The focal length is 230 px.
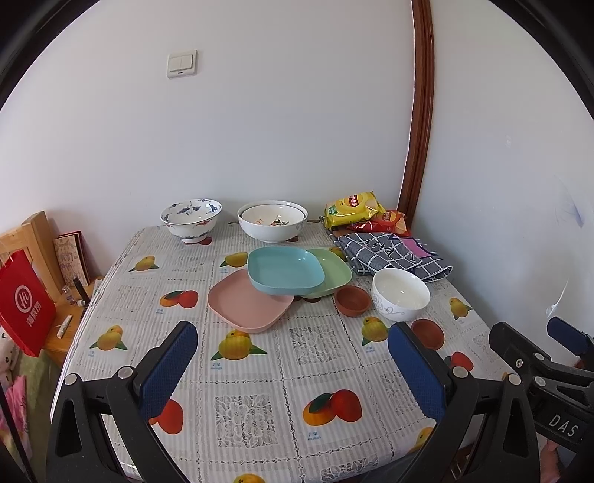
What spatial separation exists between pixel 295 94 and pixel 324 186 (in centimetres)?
32.6

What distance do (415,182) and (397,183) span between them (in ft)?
0.243

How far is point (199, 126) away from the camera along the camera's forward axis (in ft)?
1.810

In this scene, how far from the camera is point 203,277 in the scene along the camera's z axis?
1.558 ft

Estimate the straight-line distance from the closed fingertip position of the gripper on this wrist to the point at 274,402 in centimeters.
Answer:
21.1

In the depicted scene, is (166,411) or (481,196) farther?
(481,196)

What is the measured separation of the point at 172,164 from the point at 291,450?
0.750 meters

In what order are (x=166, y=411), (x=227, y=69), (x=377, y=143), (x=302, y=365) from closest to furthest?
(x=166, y=411), (x=302, y=365), (x=227, y=69), (x=377, y=143)

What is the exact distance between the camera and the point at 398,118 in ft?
2.123

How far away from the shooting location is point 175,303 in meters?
0.402

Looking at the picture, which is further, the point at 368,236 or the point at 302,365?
the point at 368,236

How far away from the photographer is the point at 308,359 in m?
0.329

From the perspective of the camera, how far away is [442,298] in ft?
1.514

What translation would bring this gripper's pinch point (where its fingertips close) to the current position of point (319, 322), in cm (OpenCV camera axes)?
(4.7, 7.9, 26.8)

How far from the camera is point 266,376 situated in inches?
11.82

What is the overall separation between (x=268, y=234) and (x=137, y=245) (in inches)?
15.75

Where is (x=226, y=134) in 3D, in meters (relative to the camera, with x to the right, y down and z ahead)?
(-0.199, -0.368, 0.587)

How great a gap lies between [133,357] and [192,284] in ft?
0.677

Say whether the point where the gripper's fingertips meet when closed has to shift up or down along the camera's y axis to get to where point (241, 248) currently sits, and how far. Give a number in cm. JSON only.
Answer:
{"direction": "up", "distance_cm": 6.3}

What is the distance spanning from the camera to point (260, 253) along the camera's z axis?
1.562ft

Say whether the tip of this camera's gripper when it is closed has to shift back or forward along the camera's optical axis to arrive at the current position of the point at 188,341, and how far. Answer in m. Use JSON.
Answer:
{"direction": "back", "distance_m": 0.036}

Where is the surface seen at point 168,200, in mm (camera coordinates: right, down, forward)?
(-405, -190, 645)

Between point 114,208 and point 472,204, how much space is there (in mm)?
1169

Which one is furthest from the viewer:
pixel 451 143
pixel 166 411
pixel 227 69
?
pixel 451 143

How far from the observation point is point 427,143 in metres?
0.652

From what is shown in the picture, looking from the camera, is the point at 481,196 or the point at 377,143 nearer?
the point at 481,196

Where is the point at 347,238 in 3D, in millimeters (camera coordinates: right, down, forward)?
(137, -51, 567)
